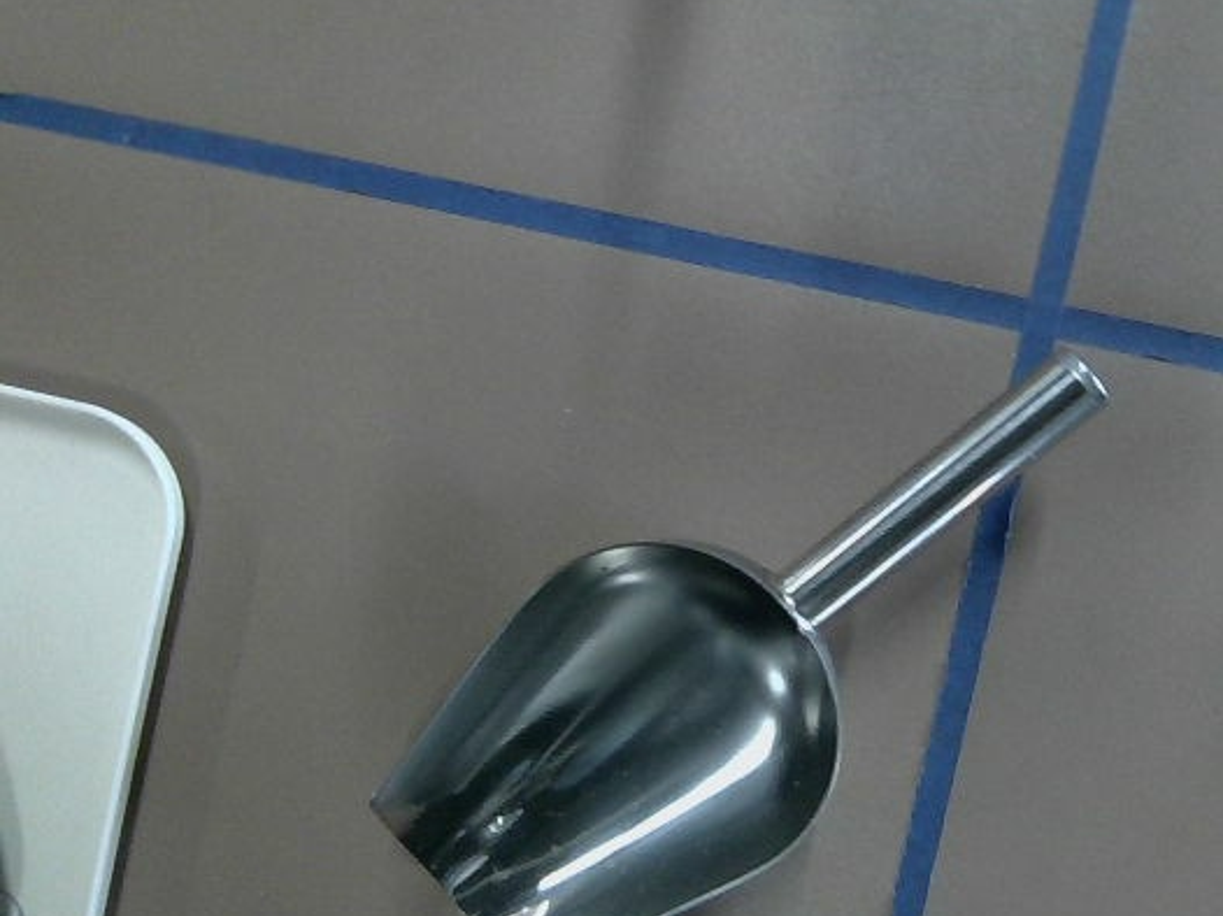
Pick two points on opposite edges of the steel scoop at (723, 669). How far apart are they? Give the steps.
Physical size ~ 23.0 cm
Edges: (446, 893), (1093, 373)
Apparent size = sqrt((1093 - 446)**2 + (893 - 373)**2) = 830 px
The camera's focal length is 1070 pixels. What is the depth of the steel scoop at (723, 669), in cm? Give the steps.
Distance = focal length * physical size / apparent size = 1070 * 23.0 / 830 = 29.7 cm
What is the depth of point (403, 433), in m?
0.330
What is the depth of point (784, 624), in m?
0.275
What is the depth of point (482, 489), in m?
0.328
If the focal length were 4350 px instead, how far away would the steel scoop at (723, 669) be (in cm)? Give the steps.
Distance = focal length * physical size / apparent size = 4350 * 23.0 / 830 = 120.5 cm
